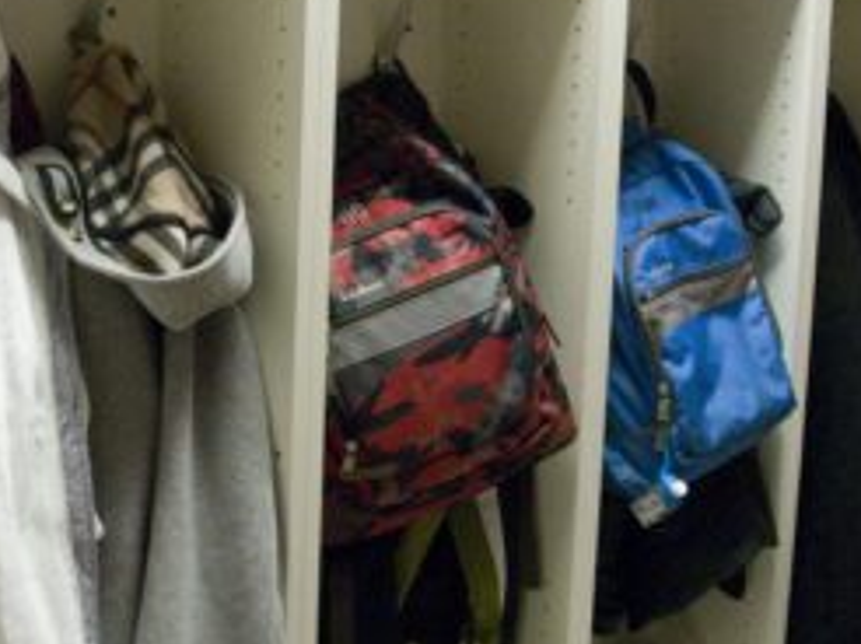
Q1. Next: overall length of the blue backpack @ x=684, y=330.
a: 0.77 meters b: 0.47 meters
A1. b: 0.47 meters

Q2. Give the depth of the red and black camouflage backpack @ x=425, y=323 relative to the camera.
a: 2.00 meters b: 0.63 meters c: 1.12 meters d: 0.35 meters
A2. a: 2.00 meters

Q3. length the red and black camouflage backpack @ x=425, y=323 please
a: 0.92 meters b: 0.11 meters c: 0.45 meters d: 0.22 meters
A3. c: 0.45 meters

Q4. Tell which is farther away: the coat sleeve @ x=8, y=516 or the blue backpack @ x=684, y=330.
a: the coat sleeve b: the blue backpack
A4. b: the blue backpack

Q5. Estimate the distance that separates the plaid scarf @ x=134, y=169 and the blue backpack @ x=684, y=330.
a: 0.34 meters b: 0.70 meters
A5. b: 0.70 meters

